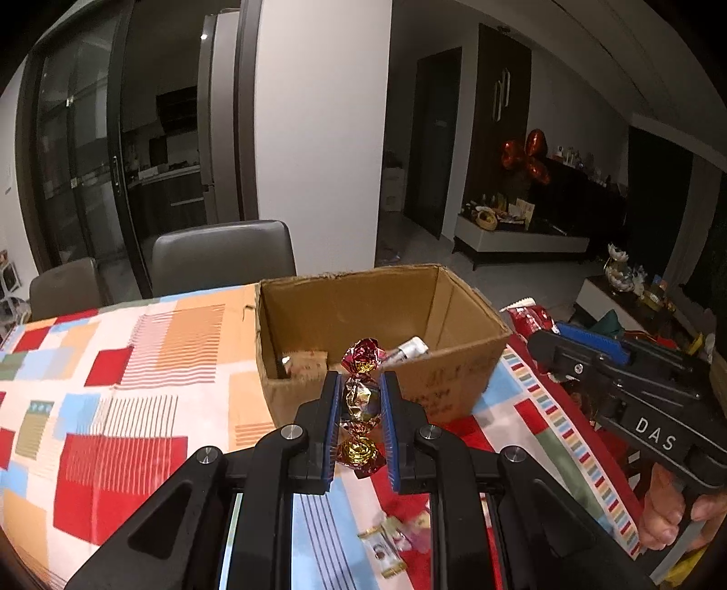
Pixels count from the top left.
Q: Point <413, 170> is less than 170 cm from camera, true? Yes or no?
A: no
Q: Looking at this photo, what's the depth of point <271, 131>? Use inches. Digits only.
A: 39.1
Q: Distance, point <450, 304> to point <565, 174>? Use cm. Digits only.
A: 316.7
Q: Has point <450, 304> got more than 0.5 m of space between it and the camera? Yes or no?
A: no
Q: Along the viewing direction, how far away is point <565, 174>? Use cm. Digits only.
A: 218.3
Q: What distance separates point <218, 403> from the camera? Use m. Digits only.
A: 0.330
